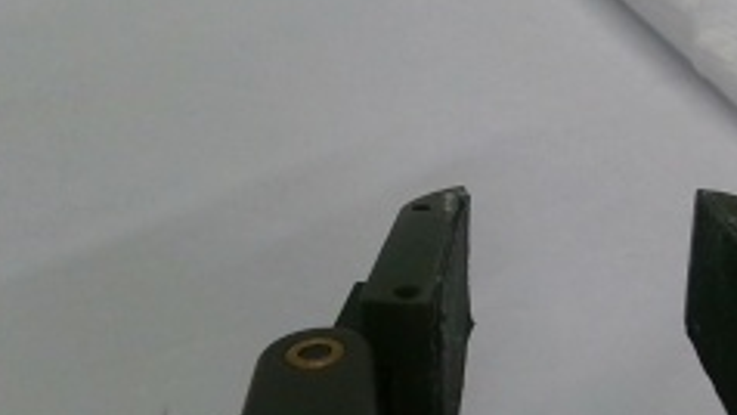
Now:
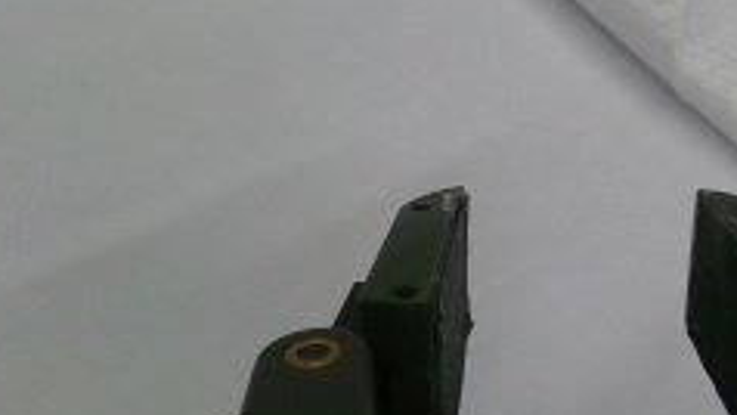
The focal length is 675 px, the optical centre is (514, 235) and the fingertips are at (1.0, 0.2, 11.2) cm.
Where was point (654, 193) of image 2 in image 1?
[661, 181]
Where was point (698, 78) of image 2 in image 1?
[714, 55]
